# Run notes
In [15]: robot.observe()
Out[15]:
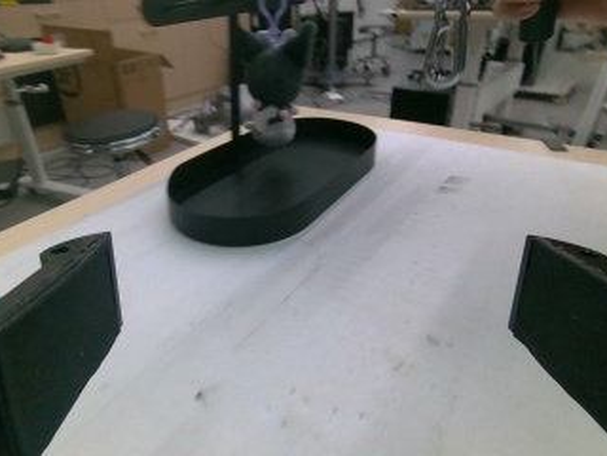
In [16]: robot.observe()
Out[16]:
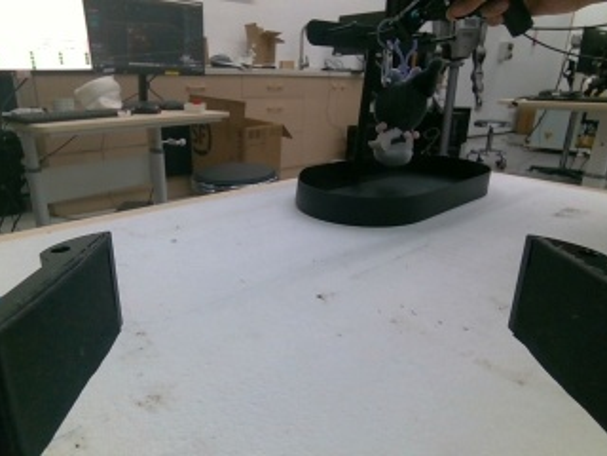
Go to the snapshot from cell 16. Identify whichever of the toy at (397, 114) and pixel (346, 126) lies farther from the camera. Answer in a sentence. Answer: Between the toy at (397, 114) and pixel (346, 126), the object deeper in the scene is pixel (346, 126).
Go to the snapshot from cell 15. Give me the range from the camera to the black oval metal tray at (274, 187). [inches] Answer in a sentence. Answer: The black oval metal tray at (274, 187) appears at a camera distance of 17.9 inches.
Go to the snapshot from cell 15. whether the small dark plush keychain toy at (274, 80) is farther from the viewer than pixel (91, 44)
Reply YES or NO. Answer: NO.
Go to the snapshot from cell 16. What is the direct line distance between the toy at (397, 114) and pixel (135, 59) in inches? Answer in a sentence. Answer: The distance separating the toy at (397, 114) and pixel (135, 59) is roughly 63.4 inches.
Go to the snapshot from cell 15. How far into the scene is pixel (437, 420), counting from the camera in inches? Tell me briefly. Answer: Along the camera's viewing axis, pixel (437, 420) is 8.6 inches out.
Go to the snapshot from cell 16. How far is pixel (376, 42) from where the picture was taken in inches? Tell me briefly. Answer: The camera is separated from pixel (376, 42) by 19.1 inches.
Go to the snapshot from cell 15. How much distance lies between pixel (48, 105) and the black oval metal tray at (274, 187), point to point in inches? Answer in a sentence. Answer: The real-world distance between pixel (48, 105) and the black oval metal tray at (274, 187) is approximately 89.5 inches.
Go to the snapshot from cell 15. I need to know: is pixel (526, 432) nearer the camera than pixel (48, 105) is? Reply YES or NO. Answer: YES.
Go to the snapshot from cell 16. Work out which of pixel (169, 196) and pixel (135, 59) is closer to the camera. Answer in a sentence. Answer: Weighing pixel (169, 196) against pixel (135, 59) for camera distance, the nearer is pixel (135, 59).
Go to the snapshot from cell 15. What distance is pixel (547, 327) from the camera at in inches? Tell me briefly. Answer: Pixel (547, 327) is at a depth of 3.5 inches.
